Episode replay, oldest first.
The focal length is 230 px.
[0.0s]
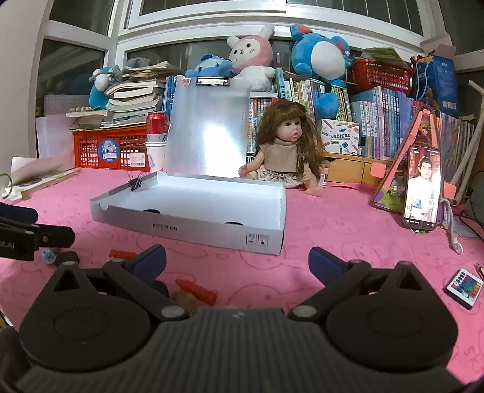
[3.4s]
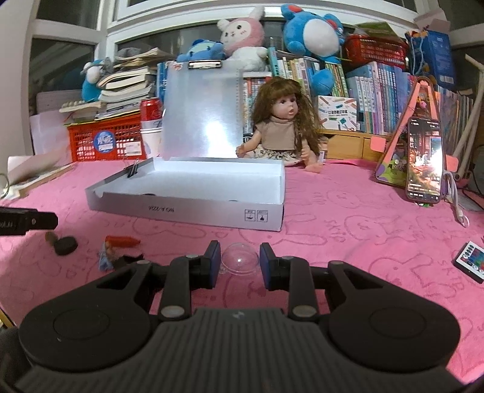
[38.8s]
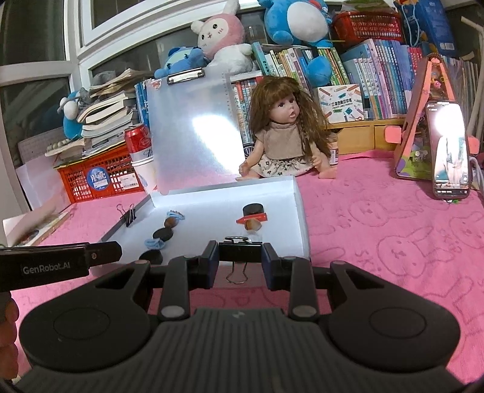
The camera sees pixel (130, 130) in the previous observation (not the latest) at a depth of 63.9cm.
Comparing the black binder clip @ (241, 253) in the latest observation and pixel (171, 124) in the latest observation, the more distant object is pixel (171, 124) in the latest observation.
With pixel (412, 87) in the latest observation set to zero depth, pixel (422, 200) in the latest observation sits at -18.2cm.
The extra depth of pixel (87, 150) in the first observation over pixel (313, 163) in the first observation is 15.4cm.
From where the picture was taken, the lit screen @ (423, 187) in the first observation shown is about 33.5cm away.
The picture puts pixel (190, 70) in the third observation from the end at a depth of 64.7cm.
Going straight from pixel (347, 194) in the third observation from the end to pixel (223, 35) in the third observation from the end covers 73.0cm.
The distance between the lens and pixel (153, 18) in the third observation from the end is 70.6cm.
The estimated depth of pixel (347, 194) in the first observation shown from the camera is 54.3cm.
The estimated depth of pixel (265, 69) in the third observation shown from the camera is 52.5cm.
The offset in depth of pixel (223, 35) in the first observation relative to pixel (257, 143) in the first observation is 12.8cm.
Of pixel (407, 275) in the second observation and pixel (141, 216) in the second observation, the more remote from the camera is pixel (141, 216) in the second observation.
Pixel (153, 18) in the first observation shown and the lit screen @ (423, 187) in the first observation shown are 111.1cm apart.
